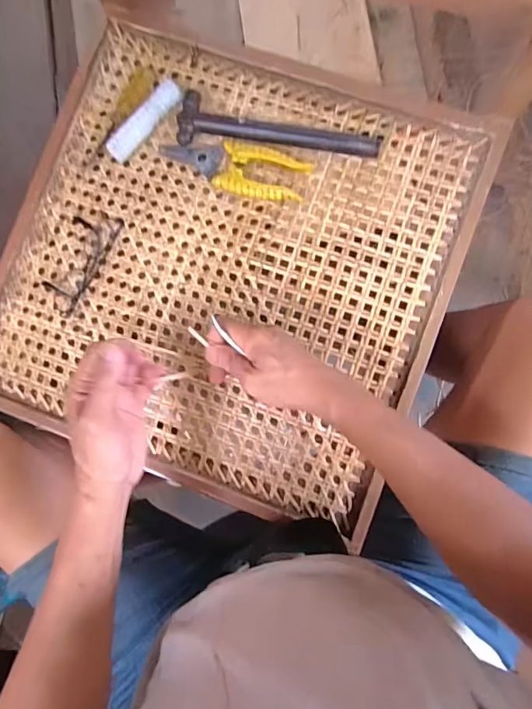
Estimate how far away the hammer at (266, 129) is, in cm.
47.1
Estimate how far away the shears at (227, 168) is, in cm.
47.6
